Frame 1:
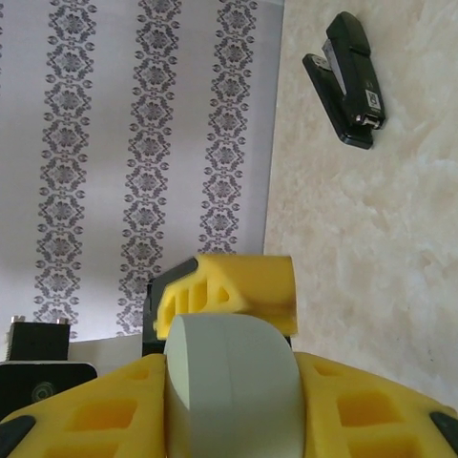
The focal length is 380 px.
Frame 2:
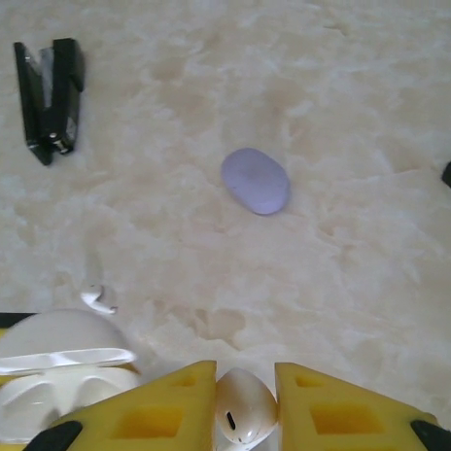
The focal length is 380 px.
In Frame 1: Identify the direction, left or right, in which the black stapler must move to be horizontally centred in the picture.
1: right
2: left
2
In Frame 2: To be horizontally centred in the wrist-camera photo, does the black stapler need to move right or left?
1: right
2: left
1
